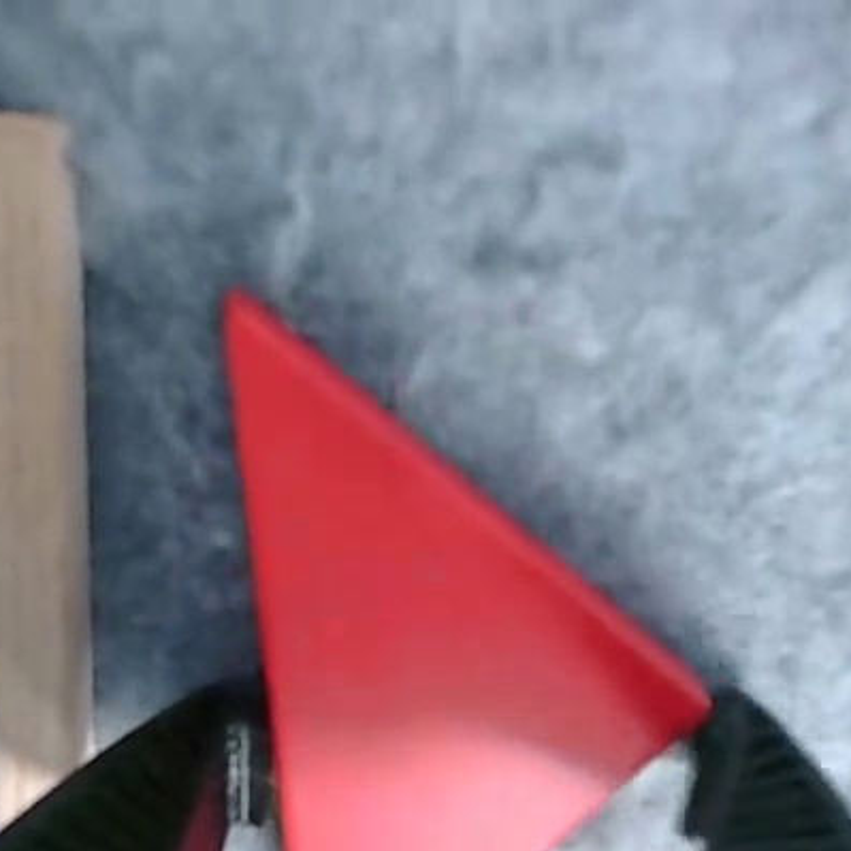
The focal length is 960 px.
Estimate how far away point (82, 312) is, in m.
0.10
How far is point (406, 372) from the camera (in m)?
0.10
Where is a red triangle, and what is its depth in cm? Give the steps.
Position in the image: (468, 698)
Edges: (265, 661), (627, 620)
Span in pixels = sqrt((627 - 265)^2 + (661 - 620)^2) = 364 px
Actual span ≈ 3.9 cm
Distance from the camera = focal length * actual span / span in pixels = 960 * 3.9 / 364 = 10.3 cm
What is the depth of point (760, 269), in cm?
9.7
